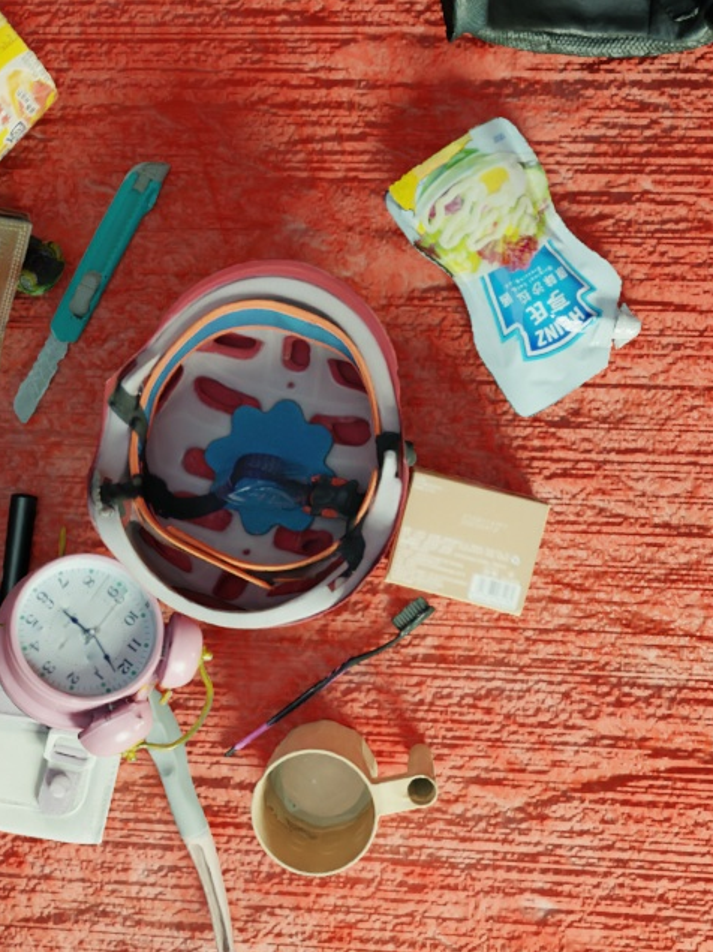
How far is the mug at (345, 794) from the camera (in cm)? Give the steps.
Opposite edges: (252, 796), (438, 796)
Physical size across the line of sight ~ 12.8 cm
Size in pixels = 438 - 252 = 186 px
Focal length ~ 1370 px
Depth = focal length * physical size / size in pixels = 1370 * 12.8 / 186 = 94.3 cm
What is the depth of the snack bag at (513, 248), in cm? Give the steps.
Opposite edges: (441, 148), (594, 376)
Physical size across the line of sight ~ 19.2 cm
Size in pixels = sqrt((594 - 441)**2 + (376 - 148)**2) = 275 px
Depth = focal length * physical size / size in pixels = 1370 * 19.2 / 275 = 95.7 cm
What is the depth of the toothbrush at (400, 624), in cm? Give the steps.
Opposite edges: (233, 755), (427, 600)
Physical size across the line of sight ~ 17.9 cm
Size in pixels = sqrt((427 - 233)**2 + (755 - 600)**2) = 248 px
Depth = focal length * physical size / size in pixels = 1370 * 17.9 / 248 = 98.9 cm
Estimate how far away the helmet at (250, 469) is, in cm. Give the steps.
Opposite edges: (254, 262), (254, 629)
Physical size across the line of sight ~ 24.9 cm
Size in pixels = 629 - 262 = 367 px
Depth = focal length * physical size / size in pixels = 1370 * 24.9 / 367 = 93.0 cm
